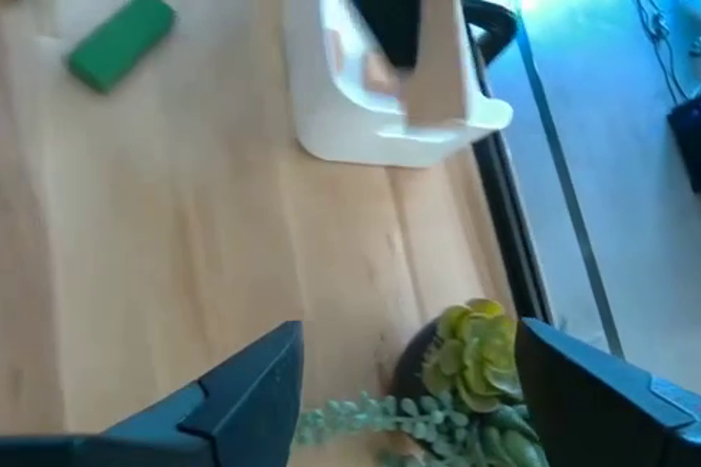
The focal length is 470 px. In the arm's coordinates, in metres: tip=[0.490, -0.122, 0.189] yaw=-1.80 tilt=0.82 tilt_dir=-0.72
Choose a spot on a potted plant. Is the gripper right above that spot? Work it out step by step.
Potted plant: at (452, 406)
Where the gripper would land: (238, 389)
Offset right in the picture ≈ 0.110 m
Offset up in the picture ≈ -0.009 m
Picture right, in the arm's axes = (cos(yaw), sin(yaw)) = (cos(-1.80), sin(-1.80)) = (-0.227, -0.974)
Picture up, in the arm's axes = (-sin(yaw), cos(yaw)) = (0.974, -0.227)
Move = offset right × picture right + offset up × picture up = 0.110 × (-0.227, -0.974) + (-0.009) × (0.974, -0.227) = (-0.034, -0.105) m
New position = tip + move = (0.490, -0.122) + (-0.034, -0.105) = (0.456, -0.227) m
Length of the move = √((-0.034)² + (-0.105)²) = 0.110 m
Lined up (within 0.02 m)? 0.110 ≥ 0.02, so no
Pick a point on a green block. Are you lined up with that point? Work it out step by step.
Green block: at (105, 56)
Where the gripper would land: (238, 389)
Offset right in the picture ≈ -0.102 m
Offset up in the picture ≈ 0.187 m
Picture right, in the arm's axes = (cos(yaw), sin(yaw)) = (cos(-1.80), sin(-1.80)) = (-0.227, -0.974)
Picture up, in the arm's axes = (-sin(yaw), cos(yaw)) = (0.974, -0.227)
Move = offset right × picture right + offset up × picture up = -0.102 × (-0.227, -0.974) + 0.187 × (0.974, -0.227) = (0.205, 0.057) m
New position = tip + move = (0.490, -0.122) + (0.205, 0.057) = (0.695, -0.065) m
Length of the move = √(0.205² + 0.057²) = 0.213 m
Lined up (within 0.02 m)? 0.213 ≥ 0.02, so no
